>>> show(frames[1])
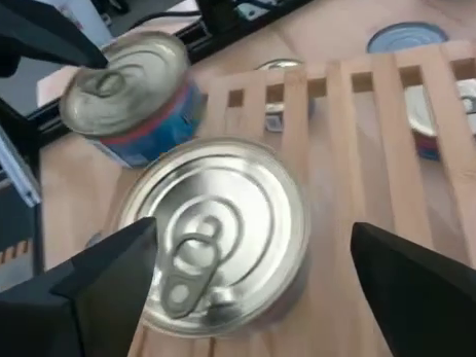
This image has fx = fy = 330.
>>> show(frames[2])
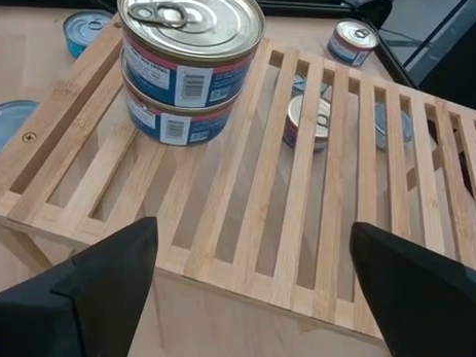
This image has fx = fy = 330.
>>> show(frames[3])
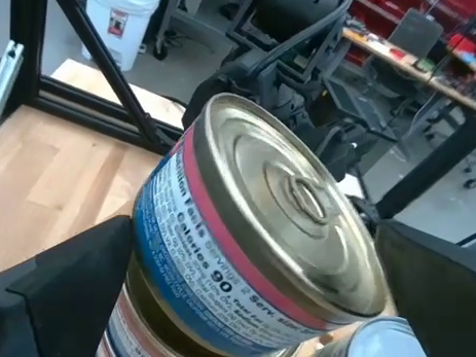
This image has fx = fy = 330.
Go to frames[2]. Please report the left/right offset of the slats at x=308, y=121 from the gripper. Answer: 0.060 metres right
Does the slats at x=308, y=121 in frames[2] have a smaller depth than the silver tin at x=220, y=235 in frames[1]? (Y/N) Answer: N
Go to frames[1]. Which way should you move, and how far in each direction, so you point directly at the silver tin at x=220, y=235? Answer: 0.013 metres left, 0.015 metres down
